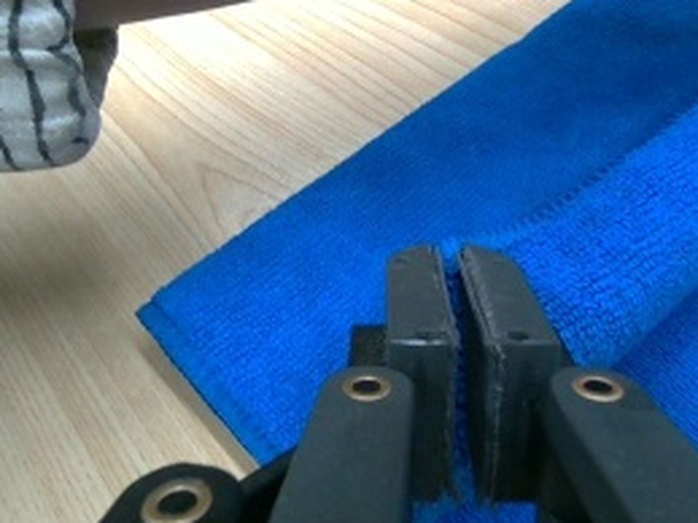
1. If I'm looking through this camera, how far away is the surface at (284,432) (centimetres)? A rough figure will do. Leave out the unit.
12
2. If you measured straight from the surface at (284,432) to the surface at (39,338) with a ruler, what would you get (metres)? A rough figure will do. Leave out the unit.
0.10
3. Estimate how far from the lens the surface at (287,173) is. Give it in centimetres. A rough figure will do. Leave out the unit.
20
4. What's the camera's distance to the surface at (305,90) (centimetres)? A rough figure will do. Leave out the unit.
23
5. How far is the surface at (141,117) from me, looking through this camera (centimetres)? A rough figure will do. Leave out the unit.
24
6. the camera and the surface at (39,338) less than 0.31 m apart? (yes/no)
Yes
